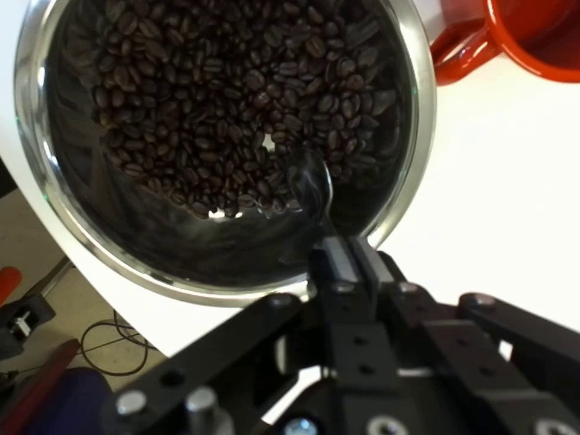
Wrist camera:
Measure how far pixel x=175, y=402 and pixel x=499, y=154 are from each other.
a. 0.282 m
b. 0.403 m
a
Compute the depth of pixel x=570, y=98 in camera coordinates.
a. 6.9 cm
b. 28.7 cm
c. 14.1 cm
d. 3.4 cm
b
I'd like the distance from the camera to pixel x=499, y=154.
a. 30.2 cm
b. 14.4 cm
a
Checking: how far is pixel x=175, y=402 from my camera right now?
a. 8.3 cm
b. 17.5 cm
a
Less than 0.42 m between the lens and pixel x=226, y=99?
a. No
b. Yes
b
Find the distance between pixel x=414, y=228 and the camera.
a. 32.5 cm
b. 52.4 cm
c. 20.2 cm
a
